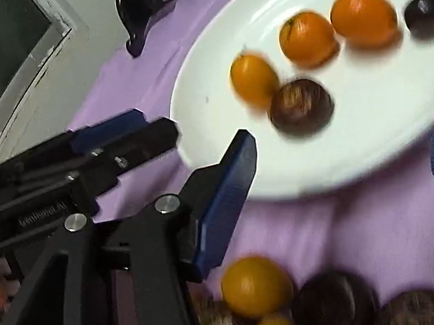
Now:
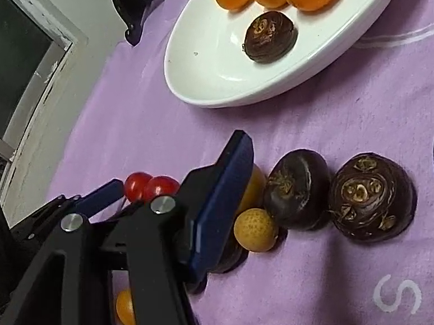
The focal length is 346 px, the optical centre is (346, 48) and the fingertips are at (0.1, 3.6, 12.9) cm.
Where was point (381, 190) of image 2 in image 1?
out of view
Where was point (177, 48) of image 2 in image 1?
[185, 90]
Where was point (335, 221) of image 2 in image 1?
out of view
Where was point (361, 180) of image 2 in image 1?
[414, 320]
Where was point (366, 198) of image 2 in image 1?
out of view
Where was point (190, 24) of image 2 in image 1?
[202, 61]
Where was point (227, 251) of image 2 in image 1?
out of view
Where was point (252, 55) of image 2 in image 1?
[279, 127]
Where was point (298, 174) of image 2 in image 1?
[339, 298]
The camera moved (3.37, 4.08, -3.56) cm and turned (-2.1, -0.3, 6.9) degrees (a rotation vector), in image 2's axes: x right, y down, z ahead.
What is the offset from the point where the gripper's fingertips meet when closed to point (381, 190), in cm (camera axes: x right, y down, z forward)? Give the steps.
Match in image 1: out of view, so can't triangulate
Depth by eye: about 13.6 cm
Right of the camera: about 1.5 cm
Down from the camera: about 6.0 cm
Offset = (right, down, depth) - fingertips = (1.5, 6.0, 13.6) - (0.1, 3.6, 12.9) = (1.4, 2.4, 0.7) cm
Would closing now pinch that exact spot? no
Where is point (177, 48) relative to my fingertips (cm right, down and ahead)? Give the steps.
Match in image 1: (185, 90)
Lens distortion: too large to triangulate
Depth by eye: about 30.2 cm
Right of the camera: about -16.1 cm
Down from the camera: about 0.0 cm
Offset = (right, down, depth) - fingertips = (-16.1, 0.0, 30.2) - (0.1, 3.6, 12.9) = (-16.2, -3.6, 17.3) cm
Would closing now pinch that exact spot? no
